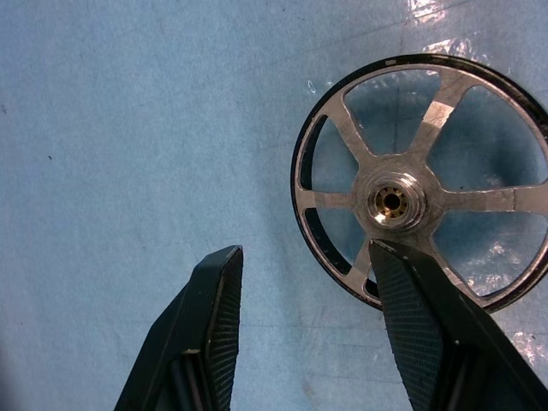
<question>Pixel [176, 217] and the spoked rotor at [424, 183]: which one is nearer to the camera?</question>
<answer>the spoked rotor at [424, 183]</answer>
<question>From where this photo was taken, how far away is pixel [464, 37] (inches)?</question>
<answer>4.5 in</answer>
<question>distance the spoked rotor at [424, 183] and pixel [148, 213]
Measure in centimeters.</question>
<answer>14.3 cm</answer>
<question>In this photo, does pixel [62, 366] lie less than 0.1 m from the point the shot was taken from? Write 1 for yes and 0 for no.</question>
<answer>0</answer>
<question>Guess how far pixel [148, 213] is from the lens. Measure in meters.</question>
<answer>0.186 m</answer>
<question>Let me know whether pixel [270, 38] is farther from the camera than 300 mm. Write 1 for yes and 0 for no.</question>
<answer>0</answer>
